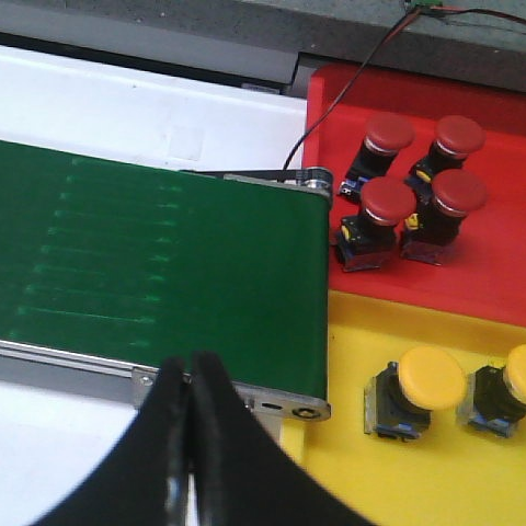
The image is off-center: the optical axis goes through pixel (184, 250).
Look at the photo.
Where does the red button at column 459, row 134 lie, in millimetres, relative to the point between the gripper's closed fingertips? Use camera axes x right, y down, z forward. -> (205, -120, 296)
